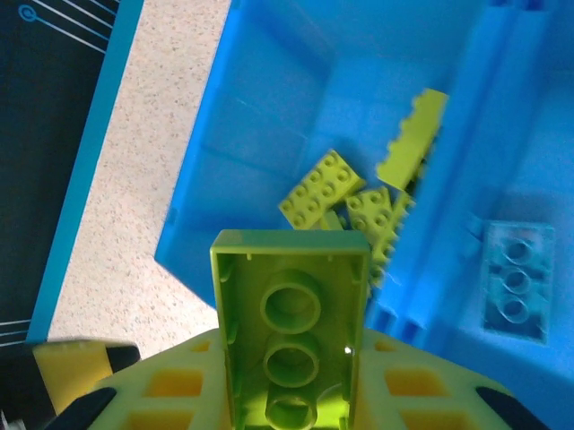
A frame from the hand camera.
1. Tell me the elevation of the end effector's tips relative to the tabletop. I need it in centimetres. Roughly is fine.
18
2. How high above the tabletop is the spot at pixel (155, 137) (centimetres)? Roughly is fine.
0
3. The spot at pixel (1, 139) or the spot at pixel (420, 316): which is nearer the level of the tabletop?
spot at pixel (1, 139)
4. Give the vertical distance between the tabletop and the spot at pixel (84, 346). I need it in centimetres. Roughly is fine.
12
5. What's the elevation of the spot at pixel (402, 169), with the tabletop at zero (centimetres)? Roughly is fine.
4
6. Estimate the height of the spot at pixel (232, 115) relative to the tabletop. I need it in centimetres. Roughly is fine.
9
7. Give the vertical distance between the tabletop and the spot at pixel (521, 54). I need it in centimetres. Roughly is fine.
11
